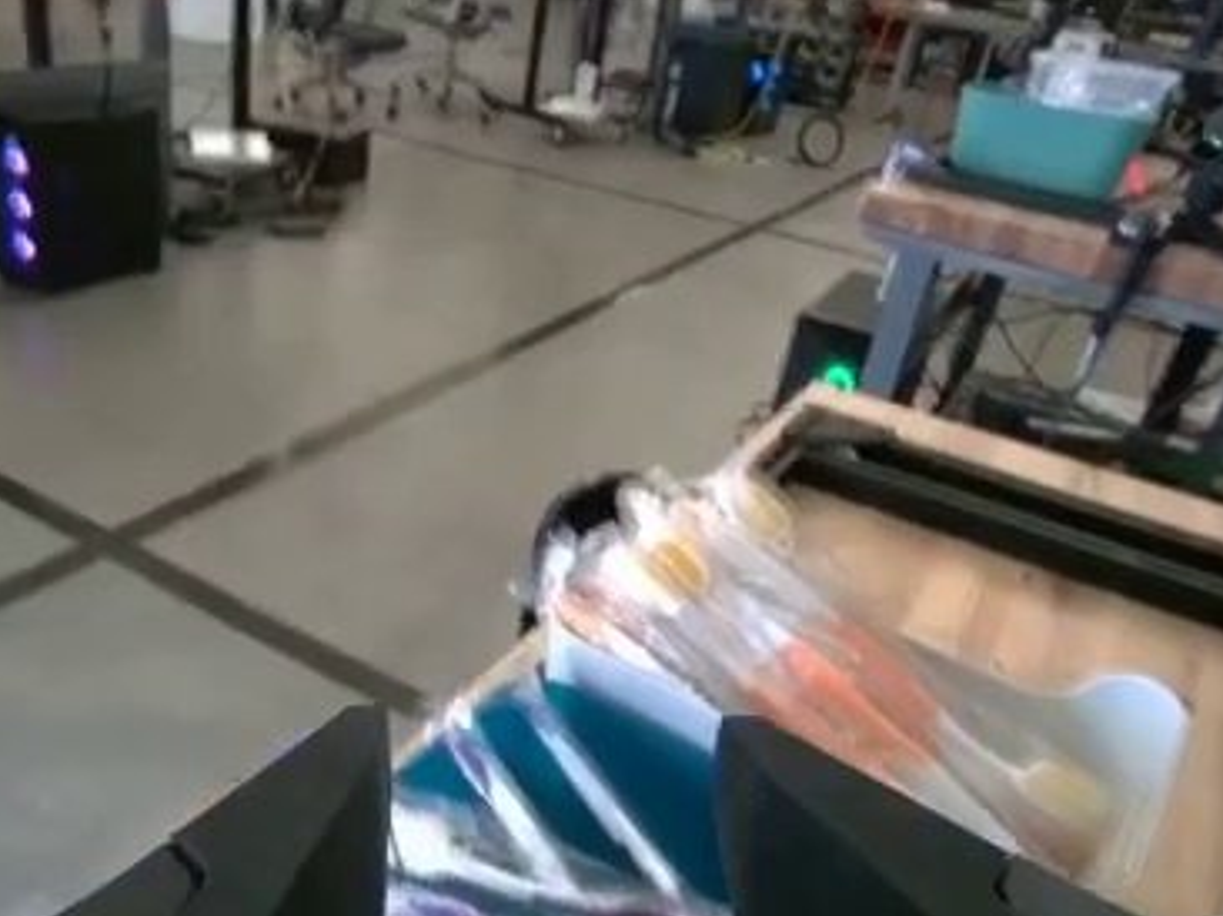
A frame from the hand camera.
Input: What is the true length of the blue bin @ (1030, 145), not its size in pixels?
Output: Around 0.236 metres, longest side.
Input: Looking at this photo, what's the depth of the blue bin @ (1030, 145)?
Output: Looks like 1.544 metres.
